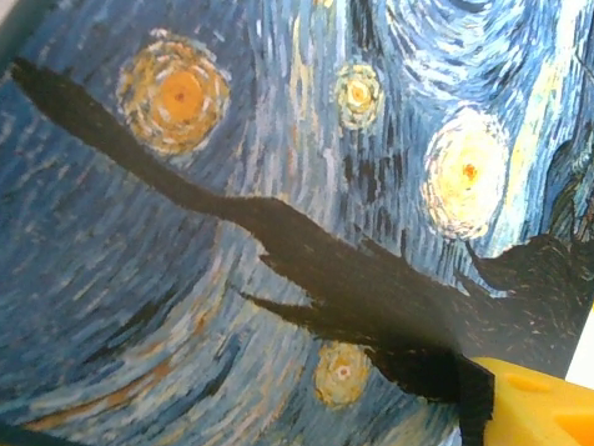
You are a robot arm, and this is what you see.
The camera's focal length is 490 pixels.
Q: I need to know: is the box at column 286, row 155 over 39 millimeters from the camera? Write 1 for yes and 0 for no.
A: 1
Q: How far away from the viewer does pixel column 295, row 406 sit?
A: 75 millimeters
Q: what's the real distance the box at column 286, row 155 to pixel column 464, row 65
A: 37 millimeters
